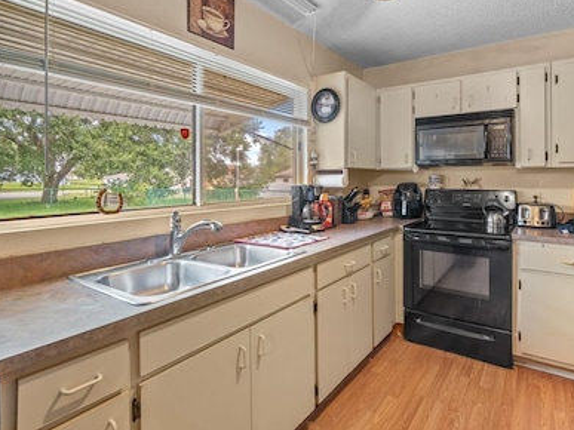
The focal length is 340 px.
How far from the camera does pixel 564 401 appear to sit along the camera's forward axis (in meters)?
1.83

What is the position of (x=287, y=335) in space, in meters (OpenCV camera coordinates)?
(0.03, 0.54, 1.66)

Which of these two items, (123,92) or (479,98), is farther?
(479,98)

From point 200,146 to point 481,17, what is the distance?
210 centimetres

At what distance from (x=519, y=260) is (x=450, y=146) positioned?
1026 mm

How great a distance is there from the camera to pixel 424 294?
2.48 metres

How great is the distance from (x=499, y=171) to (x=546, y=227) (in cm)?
62

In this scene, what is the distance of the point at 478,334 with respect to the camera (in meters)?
2.23

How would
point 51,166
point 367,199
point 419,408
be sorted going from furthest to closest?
point 367,199
point 419,408
point 51,166

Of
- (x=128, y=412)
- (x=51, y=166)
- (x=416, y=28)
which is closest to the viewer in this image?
(x=128, y=412)

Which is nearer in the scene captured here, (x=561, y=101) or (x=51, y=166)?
(x=51, y=166)

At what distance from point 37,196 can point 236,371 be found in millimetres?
1055

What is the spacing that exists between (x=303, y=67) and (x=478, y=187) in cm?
180

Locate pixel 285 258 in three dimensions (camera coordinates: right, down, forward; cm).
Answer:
(2, 19, 166)

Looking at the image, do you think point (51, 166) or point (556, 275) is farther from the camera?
point (556, 275)

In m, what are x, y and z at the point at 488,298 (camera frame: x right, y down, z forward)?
(1.37, 0.56, 2.17)

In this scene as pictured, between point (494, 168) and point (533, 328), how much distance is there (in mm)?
1279

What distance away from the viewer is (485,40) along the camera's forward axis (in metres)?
2.46

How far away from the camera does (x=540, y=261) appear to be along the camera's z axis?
77.5 inches

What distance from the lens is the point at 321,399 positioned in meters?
1.92

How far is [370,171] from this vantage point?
11.2 feet

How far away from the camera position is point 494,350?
218cm

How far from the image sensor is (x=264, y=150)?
248 centimetres
